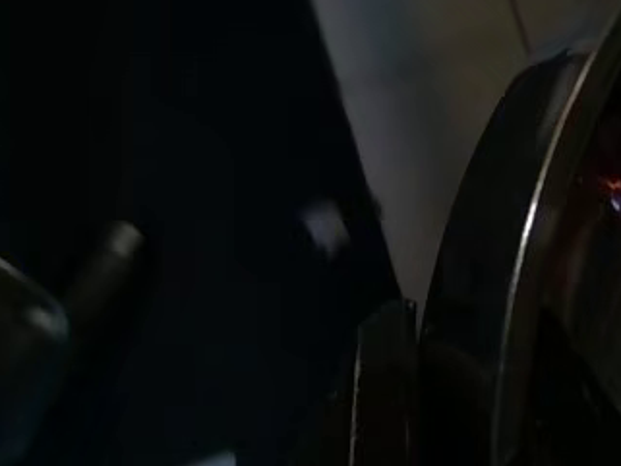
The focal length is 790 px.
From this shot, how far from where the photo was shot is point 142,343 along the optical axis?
638 mm

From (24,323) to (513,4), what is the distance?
1.700 feet

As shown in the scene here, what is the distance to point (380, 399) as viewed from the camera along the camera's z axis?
78 mm

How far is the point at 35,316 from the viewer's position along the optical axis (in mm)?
355

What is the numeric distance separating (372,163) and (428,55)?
11.0cm

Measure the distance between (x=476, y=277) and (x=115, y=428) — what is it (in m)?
0.597

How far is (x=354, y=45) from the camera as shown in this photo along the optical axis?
659 mm

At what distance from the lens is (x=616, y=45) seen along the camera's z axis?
0.258 feet

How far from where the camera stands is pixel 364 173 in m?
0.654

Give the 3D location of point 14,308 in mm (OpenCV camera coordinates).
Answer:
(-124, 31, 344)

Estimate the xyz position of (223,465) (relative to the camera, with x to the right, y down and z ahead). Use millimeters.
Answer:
(-68, 183, 644)

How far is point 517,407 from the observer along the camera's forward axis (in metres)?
0.074

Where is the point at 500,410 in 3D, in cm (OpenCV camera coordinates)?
(1.8, 1.7, 7.4)

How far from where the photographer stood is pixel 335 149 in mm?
652

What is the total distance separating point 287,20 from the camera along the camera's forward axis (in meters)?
0.651
